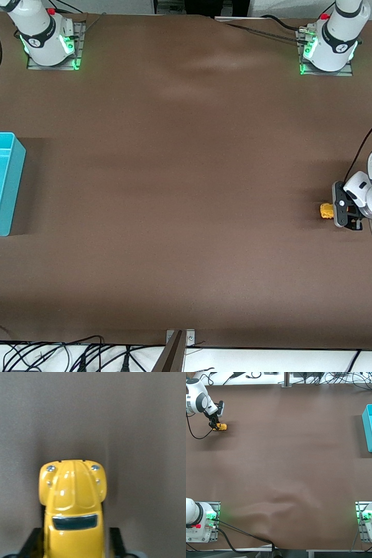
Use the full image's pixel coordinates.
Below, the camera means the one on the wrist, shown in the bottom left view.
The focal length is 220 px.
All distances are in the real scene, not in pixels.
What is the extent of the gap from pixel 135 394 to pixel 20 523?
0.129 metres

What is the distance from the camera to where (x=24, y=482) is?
6.31 inches

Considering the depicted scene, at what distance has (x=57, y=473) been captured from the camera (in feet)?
0.477

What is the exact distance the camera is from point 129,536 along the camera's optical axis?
6.99 inches

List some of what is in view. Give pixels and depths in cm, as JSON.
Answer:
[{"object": "car", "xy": [73, 504], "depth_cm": 13.9}]

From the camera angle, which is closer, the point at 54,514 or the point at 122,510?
the point at 54,514

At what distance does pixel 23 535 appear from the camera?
164 millimetres

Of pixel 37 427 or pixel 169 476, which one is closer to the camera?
pixel 37 427

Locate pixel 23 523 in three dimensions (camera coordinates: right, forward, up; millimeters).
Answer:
(-51, 163, -43)

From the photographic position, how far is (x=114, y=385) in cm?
16.4

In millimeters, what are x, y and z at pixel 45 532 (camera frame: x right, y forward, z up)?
(-31, 144, -43)

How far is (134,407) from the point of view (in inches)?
6.60

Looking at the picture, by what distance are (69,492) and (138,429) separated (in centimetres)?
7.3

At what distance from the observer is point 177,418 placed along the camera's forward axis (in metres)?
0.174

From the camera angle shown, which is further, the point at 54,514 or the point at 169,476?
the point at 169,476

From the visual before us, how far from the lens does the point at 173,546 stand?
185 mm

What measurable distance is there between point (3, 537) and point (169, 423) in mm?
151

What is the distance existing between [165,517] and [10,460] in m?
0.128
